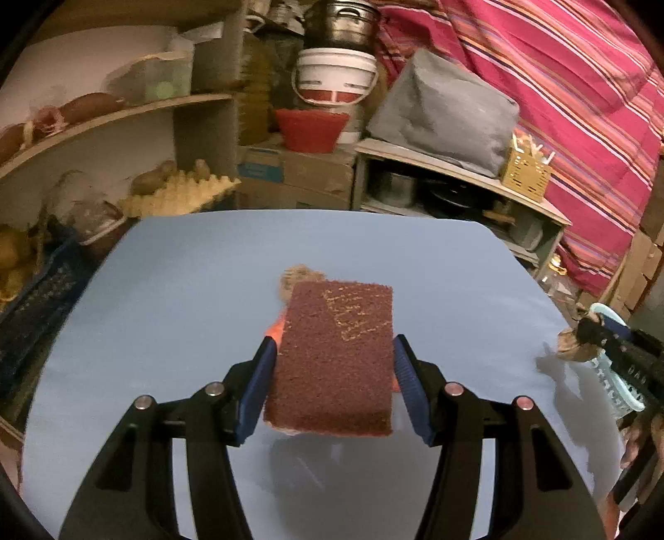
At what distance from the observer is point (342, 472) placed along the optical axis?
14.4 centimetres

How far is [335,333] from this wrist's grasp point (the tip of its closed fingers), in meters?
0.013

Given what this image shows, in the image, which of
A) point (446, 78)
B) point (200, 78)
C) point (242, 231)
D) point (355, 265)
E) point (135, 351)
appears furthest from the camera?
point (446, 78)

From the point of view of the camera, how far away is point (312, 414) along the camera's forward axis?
3.70 inches

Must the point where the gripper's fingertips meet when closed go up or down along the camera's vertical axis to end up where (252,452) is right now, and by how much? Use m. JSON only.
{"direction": "down", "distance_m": 0.097}

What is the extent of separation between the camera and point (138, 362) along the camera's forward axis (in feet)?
0.603

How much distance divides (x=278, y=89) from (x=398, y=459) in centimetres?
112.0

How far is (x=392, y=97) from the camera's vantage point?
0.732 metres

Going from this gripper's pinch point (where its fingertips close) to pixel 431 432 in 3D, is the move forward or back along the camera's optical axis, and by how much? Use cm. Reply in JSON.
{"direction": "back", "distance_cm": 7.1}

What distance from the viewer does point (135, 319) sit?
0.220 metres

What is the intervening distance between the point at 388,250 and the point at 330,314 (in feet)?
0.845

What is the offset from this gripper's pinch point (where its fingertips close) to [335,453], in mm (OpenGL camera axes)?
(2, -99, -25)

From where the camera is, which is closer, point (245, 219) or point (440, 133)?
point (245, 219)

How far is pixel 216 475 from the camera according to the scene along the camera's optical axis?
39mm

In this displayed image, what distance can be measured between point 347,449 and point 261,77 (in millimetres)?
984

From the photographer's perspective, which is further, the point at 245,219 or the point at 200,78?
the point at 200,78

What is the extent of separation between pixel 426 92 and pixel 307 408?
86.5 centimetres

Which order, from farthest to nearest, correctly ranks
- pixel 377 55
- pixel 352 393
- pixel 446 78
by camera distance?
pixel 377 55
pixel 446 78
pixel 352 393

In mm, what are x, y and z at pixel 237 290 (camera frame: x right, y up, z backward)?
(-107, -19, -275)

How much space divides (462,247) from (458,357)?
9.23 inches

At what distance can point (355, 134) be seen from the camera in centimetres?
85.6

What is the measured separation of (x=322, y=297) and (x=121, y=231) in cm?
49.5

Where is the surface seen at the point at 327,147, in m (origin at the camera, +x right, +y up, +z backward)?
(-0.015, 0.373, -0.698)

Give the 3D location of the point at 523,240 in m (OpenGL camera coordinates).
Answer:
(0.701, 0.119, -0.738)

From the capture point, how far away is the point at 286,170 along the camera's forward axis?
0.665 meters

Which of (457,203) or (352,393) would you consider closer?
(352,393)

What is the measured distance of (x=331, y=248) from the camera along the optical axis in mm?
353
